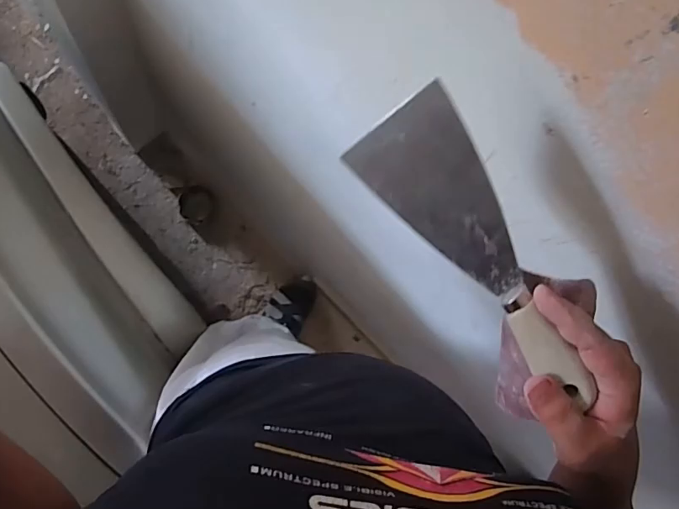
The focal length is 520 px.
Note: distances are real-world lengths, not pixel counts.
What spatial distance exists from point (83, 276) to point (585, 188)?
2.085 feet

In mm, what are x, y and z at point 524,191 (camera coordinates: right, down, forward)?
(139, -45, 370)

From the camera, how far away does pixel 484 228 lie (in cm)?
27.1

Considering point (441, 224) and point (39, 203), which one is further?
point (39, 203)

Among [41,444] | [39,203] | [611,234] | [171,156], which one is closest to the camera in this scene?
[611,234]

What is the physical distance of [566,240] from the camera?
38.0 cm

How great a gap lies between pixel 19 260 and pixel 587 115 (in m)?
0.632

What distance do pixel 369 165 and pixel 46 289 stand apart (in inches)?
19.79

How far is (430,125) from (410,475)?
196 mm

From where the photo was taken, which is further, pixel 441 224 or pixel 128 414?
pixel 128 414

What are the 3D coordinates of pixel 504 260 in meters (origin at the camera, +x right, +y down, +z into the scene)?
(0.090, 0.004, 0.275)

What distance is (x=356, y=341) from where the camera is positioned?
143.8 centimetres

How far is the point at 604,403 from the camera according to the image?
269 mm

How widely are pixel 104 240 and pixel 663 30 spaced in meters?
0.777

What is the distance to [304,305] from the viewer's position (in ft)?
4.565

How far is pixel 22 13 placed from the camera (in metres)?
1.552

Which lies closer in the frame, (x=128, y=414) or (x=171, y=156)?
(x=128, y=414)

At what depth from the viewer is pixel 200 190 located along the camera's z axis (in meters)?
1.632

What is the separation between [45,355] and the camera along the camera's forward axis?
0.536 m

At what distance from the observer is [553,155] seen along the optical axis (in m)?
0.312

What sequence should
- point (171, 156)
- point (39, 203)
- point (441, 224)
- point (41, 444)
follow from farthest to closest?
1. point (171, 156)
2. point (39, 203)
3. point (41, 444)
4. point (441, 224)

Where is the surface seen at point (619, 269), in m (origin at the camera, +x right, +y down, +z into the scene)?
(0.205, 0.016, 0.343)

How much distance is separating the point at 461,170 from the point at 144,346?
0.591 metres
